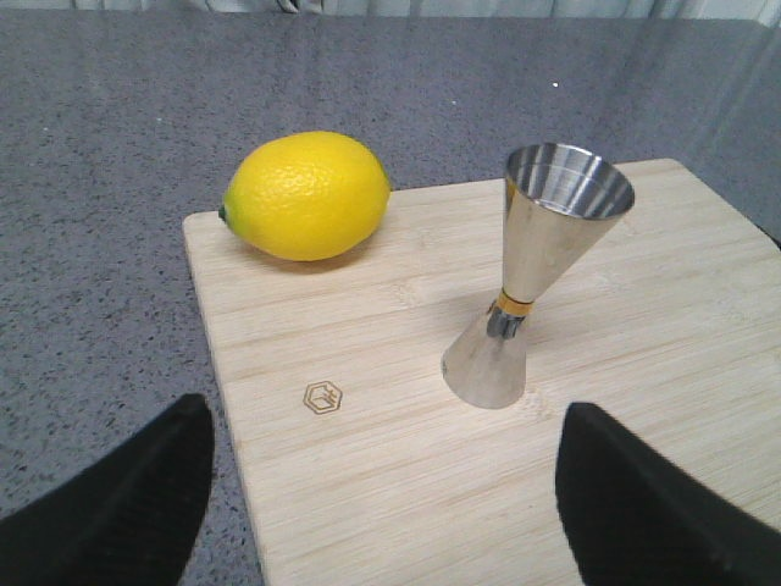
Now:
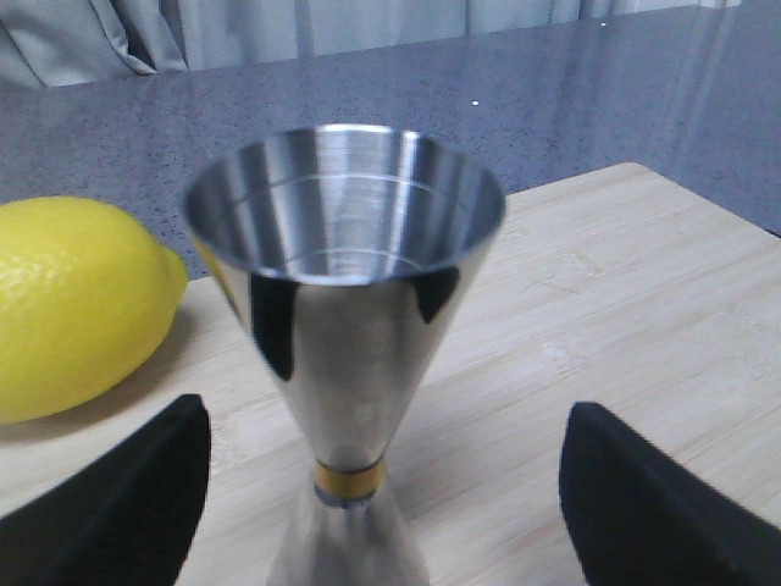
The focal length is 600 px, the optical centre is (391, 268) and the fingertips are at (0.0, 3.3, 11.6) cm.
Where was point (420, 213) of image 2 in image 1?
[589, 194]
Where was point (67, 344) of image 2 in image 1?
[345, 222]
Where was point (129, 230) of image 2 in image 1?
[374, 161]
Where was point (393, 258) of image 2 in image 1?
[568, 208]
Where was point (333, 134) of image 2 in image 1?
[564, 149]
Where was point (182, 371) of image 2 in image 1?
[375, 250]
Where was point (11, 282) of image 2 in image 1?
[326, 182]
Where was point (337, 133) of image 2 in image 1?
[565, 149]
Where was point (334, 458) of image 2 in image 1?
[519, 293]
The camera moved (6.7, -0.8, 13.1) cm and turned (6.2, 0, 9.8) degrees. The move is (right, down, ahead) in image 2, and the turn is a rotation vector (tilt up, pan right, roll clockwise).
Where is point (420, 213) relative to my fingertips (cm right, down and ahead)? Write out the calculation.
In image 1: (589, 194)
Lens distortion: small
Without the rotation = (589, 194) rotated by (-6.2, 0, -9.8) degrees = (577, 227)
Parallax in x = 577 − 420 = 157 px
Pixels from centre = 577 − 391 = 186 px
Depth = (focal length × move right − pixels from centre × move ahead) / parallax = (600 × 6.7 − 186 × 13.1) / 157 = (4020 − 2436.6) / 157 = 1583.4 / 157 = 10.1 cm
Right of the camera = (x − centre x) × depth / focal length = (420 − 391) × 10.1 / 600 = 0.5 cm
Down from the camera = (y − centre y) × depth / focal length = (213 − 268) × 10.1 / 600 = -0.9 cm
From the fingertips = (right, down, depth) − fingertips = (0.5, -0.9, 10.1) − (0.0, 3.3, 11.6) = (0.5, -4.2, -1.5) cm
Between the fingers? no
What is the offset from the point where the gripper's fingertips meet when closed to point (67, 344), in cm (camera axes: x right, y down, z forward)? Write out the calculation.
In image 1: (345, 222)
Lens distortion: small
Without the rotation = (345, 222) rotated by (-6.2, 0, -9.8) degrees = (343, 295)
Parallax in x = 343 − 67 = 276 px
Pixels from centre = 343 − 391 = -48 px
Depth = (focal length × move right − pixels from centre × move ahead) / parallax = (600 × 6.7 − (-48) × 13.1) / 276 = (4020 − (-628.8)) / 276 = 4648.8 / 276 = 16.8 cm
Right of the camera ≈ -8.9 cm
Down from the camera ≈ 2.1 cm
From the fingertips = (right, down, depth) − fingertips = (-8.9, 2.1, 16.8) − (0.0, 3.3, 11.6) = (-8.9, -1.2, 5.2) cm
Between the fingers? no
